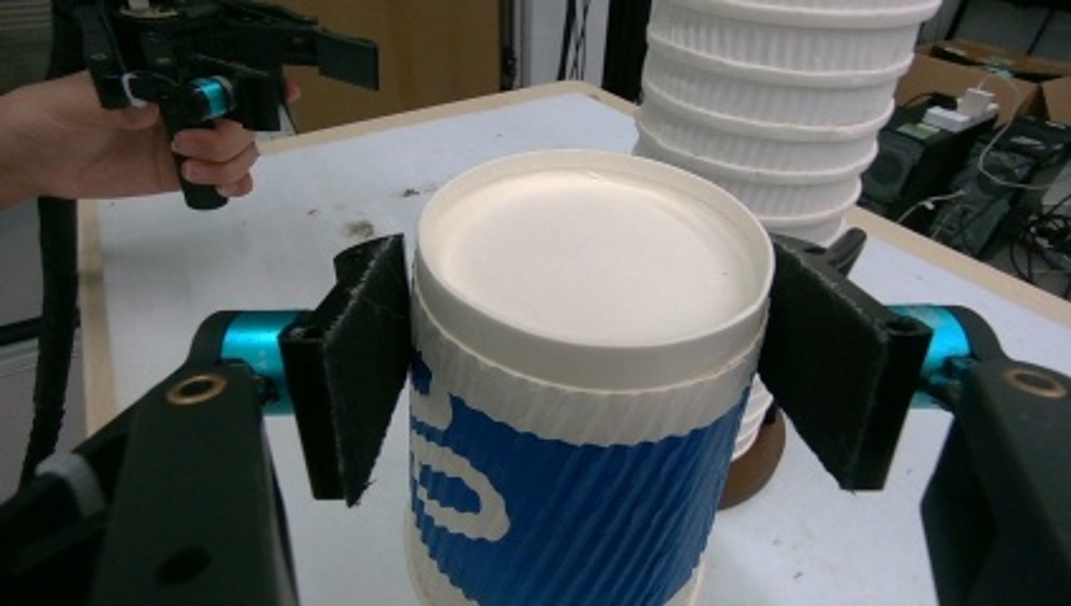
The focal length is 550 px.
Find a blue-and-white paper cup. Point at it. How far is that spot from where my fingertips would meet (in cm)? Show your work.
Where the fingertips would meet: pixel (578, 344), depth ≈ 11.2 cm
Blue-and-white paper cup: pixel (592, 271), depth ≈ 9.0 cm
Ahead = object depth − fingertip depth = 9.0 − 11.2 = -2.2 cm
Right of the fingertips ≈ 0.1 cm
Down from the fingertips ≈ -1.4 cm
Total distance = √(ahead² + right² + down²) = √((-2.2)² + 0.1² + (-1.4)²) = 2.6 cm
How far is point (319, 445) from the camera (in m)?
0.075
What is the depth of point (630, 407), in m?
0.077
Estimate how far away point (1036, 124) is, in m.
1.446
